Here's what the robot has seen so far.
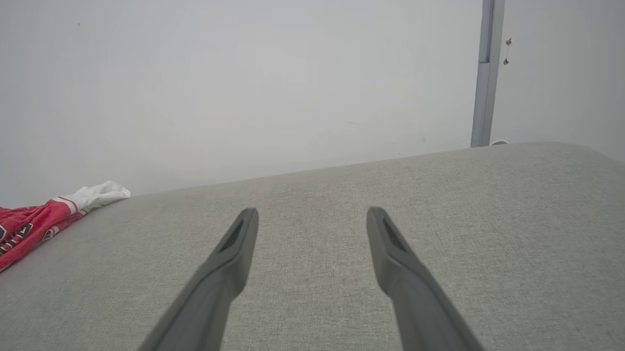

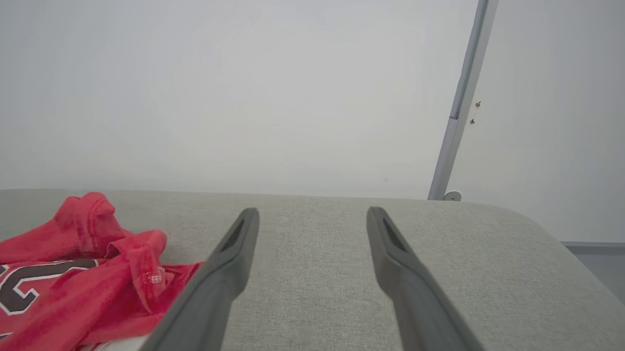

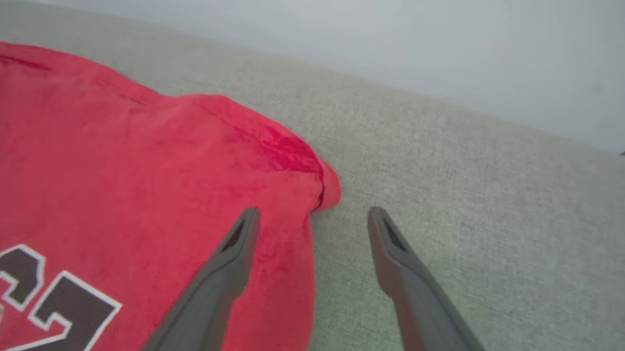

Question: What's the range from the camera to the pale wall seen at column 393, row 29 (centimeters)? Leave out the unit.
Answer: 31.6

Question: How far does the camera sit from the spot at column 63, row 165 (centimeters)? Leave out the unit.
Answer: 18.7

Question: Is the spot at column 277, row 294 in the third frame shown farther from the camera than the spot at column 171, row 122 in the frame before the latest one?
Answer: No

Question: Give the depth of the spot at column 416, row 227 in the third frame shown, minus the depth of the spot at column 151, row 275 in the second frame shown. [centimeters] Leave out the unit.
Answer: -5.6

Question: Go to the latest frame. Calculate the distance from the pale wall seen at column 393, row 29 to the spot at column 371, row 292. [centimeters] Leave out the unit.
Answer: 29.5

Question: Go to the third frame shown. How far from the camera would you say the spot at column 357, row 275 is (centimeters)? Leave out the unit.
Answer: 16.8

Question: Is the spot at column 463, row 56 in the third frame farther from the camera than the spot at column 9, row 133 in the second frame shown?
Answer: No

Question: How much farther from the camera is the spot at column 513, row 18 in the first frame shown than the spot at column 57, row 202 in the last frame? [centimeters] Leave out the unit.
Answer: 34.6

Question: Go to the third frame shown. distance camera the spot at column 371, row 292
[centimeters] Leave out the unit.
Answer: 16.4

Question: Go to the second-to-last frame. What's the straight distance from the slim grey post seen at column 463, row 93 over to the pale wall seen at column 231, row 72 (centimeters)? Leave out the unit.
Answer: 48.6

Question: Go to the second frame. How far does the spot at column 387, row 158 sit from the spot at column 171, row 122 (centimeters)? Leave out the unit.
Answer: 47.8

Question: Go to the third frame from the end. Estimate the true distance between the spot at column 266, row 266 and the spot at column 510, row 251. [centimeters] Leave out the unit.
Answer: 24.0

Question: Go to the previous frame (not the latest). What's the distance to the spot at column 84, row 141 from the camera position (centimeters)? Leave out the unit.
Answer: 58.0

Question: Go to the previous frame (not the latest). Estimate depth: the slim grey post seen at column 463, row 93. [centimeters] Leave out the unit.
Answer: 57.4

